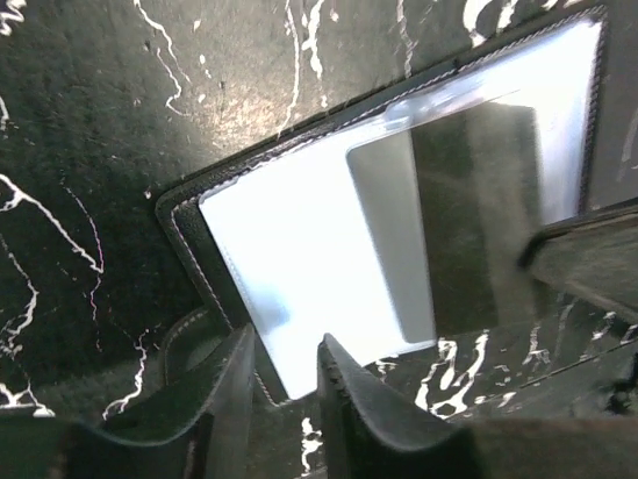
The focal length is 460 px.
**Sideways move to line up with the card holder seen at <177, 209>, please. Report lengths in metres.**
0.030 m left.

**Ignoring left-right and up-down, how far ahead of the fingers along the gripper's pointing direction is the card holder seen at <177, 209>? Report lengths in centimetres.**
1.7 cm.

